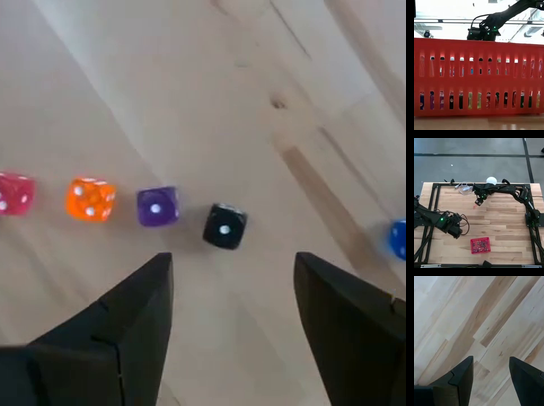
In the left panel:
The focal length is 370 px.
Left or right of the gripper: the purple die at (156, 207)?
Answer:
left
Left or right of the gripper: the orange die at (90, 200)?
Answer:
left
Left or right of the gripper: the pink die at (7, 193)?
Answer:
left
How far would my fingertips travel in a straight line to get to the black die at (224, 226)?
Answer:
Distance is 2.5 cm.
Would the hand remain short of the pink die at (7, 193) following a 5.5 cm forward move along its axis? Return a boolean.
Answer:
false
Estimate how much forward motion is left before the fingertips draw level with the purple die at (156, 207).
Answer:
That'd be 2.6 cm.
